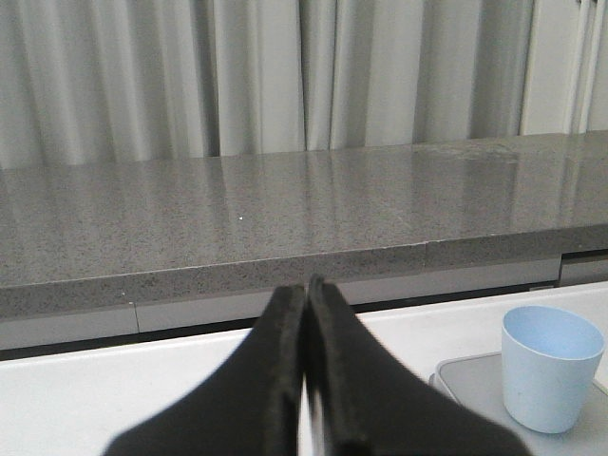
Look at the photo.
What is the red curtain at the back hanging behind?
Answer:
The curtain is grey, not red; it hangs behind the speckled stone-like slab.
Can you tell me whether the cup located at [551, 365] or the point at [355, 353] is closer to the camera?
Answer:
The point at [355, 353].
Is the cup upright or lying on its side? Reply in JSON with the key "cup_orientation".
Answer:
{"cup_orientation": "upright"}
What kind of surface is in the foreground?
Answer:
The foreground is a plain white surface, with a speckled stone-like slab beyond it.
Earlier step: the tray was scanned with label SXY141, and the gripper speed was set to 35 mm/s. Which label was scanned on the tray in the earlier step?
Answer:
Label SXY141
